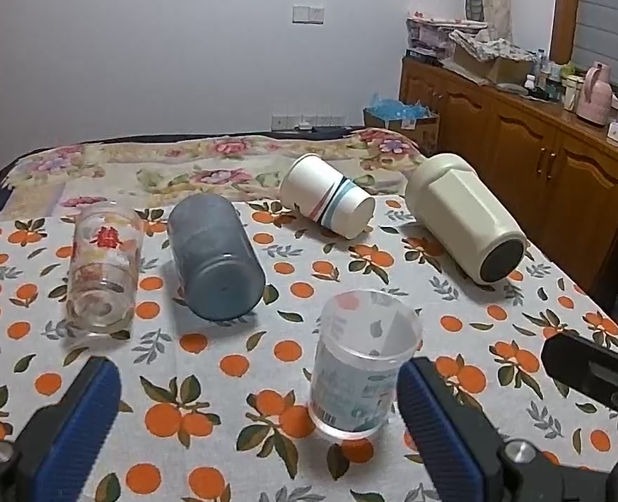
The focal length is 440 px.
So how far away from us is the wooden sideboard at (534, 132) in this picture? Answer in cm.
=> 151.4cm
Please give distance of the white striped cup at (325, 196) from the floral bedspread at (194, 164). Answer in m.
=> 0.928m
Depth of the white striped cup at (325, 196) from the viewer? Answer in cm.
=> 44.3cm
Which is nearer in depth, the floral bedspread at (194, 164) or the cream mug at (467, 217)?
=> The cream mug
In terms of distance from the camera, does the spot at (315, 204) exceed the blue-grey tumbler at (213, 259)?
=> Yes
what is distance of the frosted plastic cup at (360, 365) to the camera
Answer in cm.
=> 22.0cm
